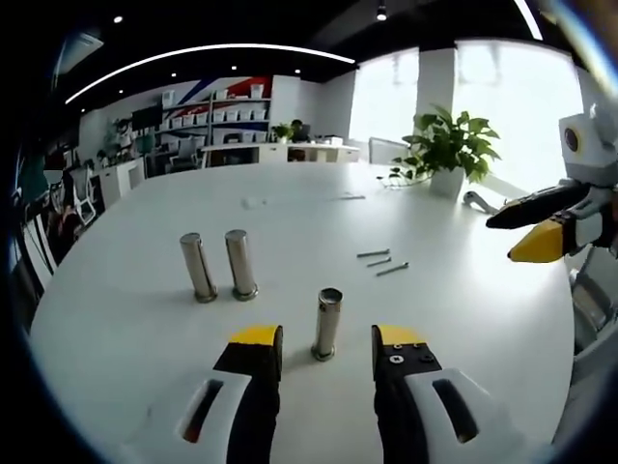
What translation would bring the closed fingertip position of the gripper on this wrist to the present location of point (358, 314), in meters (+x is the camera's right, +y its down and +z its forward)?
(0.031, 0.014, 0.066)

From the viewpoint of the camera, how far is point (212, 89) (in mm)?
3685

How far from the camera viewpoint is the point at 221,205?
0.396 meters

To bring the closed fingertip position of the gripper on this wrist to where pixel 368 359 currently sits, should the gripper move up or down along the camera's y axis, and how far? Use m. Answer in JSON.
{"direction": "down", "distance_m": 0.038}

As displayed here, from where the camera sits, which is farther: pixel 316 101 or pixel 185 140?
pixel 316 101

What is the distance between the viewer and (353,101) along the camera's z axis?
3680 mm

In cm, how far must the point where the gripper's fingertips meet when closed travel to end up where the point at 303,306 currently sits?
7.3

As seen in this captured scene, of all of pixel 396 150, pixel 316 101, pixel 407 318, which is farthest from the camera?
pixel 316 101

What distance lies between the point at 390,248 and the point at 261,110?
17.428ft

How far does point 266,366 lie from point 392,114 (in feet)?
12.297

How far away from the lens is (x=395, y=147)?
1.580 metres

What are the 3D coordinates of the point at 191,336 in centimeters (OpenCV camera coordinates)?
(-11.1, 8.5, 13.3)

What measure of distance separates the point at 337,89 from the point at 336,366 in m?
5.438

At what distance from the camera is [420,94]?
2.145 meters

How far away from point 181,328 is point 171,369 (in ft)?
0.144

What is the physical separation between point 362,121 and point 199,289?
4278mm

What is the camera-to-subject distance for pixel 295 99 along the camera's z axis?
14.767 ft

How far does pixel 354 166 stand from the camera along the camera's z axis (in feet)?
3.364

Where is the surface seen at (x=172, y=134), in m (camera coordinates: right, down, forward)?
(-3.644, -2.480, 3.522)

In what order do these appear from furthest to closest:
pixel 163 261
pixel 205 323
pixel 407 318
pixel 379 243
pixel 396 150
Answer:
1. pixel 396 150
2. pixel 379 243
3. pixel 163 261
4. pixel 407 318
5. pixel 205 323

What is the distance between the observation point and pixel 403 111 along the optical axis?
2679 millimetres

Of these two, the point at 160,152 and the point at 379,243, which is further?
the point at 160,152

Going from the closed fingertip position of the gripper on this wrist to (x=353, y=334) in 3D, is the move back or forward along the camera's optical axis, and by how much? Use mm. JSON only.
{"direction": "forward", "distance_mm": 45}

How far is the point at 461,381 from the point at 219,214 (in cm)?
40.6

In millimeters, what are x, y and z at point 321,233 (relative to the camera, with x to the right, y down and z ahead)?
(-2, -6, 321)

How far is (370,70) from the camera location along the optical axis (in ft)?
9.961

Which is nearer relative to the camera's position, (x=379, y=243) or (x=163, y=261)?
(x=163, y=261)
